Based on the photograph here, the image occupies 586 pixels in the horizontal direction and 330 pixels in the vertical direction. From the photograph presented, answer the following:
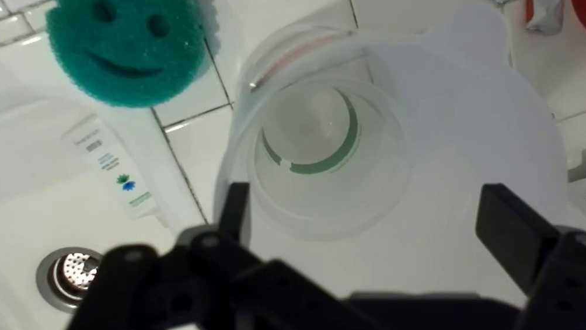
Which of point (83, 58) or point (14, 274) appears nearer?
point (83, 58)

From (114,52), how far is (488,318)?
257 millimetres

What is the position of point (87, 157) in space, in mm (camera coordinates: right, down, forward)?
(-232, -9, 479)

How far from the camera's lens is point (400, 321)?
9.0cm

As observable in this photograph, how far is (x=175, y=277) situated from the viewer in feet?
0.365

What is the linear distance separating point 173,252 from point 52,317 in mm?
614

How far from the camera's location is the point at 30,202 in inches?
21.30

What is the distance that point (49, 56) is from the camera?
0.302 m

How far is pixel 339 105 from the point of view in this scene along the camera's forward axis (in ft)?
1.049

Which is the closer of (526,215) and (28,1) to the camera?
(526,215)

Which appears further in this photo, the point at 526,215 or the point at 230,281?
the point at 526,215

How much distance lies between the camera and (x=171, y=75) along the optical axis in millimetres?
279

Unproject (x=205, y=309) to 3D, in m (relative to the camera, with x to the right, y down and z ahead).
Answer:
(-0.024, 0.039, 0.118)

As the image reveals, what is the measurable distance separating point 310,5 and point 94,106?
0.180 metres

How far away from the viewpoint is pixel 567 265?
0.099 m

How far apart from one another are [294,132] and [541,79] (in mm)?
209

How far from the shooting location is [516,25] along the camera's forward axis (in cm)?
33.3

